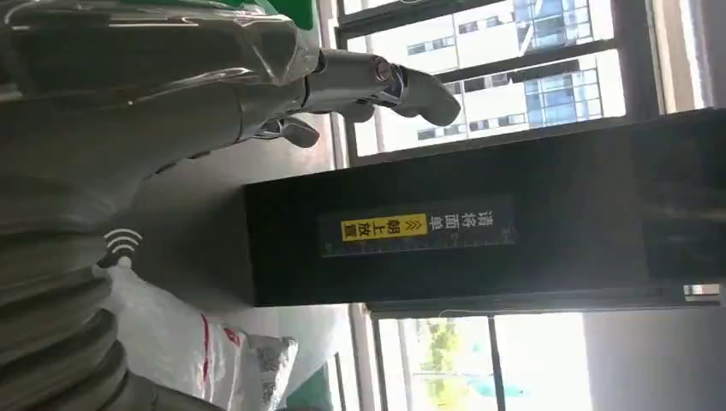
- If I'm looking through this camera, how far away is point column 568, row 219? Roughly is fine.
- roughly 338 millimetres
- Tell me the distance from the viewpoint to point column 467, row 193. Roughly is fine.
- roughly 369 millimetres
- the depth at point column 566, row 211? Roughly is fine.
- roughly 338 millimetres
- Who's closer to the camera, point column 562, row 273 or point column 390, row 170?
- point column 562, row 273
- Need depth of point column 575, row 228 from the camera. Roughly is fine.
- roughly 335 millimetres
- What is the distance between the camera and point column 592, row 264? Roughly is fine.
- roughly 330 millimetres
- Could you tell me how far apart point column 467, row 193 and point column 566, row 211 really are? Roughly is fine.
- roughly 92 millimetres
